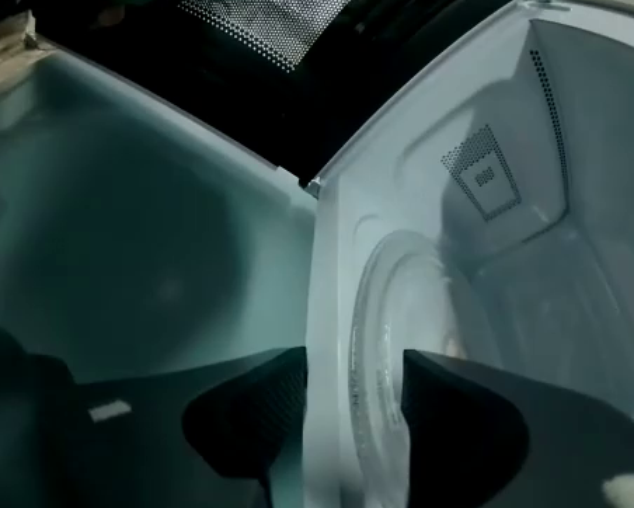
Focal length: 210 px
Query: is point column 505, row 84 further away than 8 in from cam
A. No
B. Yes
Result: A
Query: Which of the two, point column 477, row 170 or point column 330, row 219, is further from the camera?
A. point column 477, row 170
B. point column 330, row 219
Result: A
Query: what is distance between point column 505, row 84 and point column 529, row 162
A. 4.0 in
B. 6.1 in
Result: A
